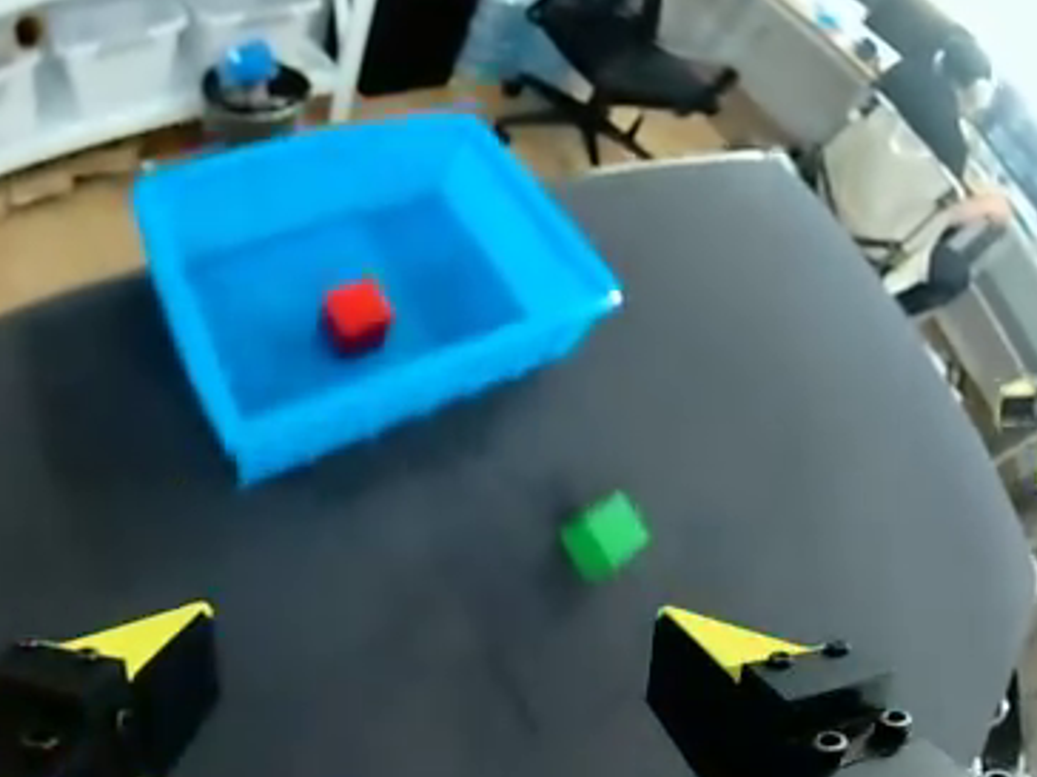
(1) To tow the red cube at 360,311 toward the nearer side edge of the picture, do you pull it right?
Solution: No.
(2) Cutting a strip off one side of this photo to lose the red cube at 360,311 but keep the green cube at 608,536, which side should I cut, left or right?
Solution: Left.
